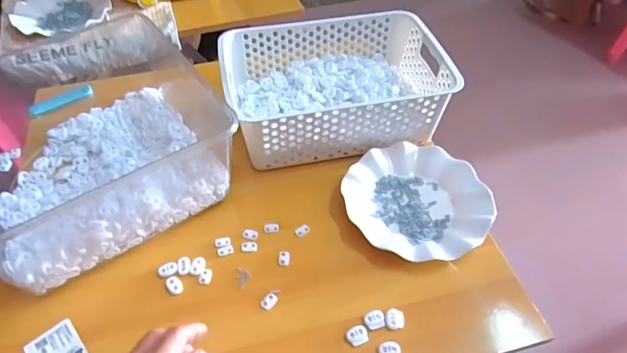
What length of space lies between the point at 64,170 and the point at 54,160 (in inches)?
0.99

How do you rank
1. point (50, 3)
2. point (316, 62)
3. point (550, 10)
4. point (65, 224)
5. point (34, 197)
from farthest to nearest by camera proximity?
point (550, 10)
point (50, 3)
point (316, 62)
point (34, 197)
point (65, 224)

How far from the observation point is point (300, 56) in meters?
0.689

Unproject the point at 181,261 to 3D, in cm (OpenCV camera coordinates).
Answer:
(-15.9, 10.2, 51.5)

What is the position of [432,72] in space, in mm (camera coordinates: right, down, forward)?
(173, -152, 637)

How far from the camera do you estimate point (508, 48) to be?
195.5cm

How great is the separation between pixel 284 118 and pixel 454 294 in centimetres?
28.7

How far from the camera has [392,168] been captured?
1.987 feet

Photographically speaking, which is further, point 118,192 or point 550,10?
point 550,10

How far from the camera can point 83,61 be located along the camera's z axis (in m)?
0.804

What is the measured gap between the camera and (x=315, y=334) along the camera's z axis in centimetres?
47.2

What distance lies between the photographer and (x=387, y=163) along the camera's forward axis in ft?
1.991

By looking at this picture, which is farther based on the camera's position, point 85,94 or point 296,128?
point 85,94

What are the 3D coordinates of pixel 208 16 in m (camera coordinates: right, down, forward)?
(-0.218, -0.333, 0.891)

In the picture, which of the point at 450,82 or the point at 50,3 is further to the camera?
the point at 50,3

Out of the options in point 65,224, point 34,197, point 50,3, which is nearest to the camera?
point 65,224

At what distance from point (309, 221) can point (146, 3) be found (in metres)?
0.627

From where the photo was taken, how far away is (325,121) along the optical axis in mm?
555

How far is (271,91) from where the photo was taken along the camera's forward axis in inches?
26.26

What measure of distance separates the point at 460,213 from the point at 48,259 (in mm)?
491

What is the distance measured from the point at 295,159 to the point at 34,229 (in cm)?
33.4

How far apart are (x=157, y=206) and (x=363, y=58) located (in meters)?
0.409

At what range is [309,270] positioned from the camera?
515mm
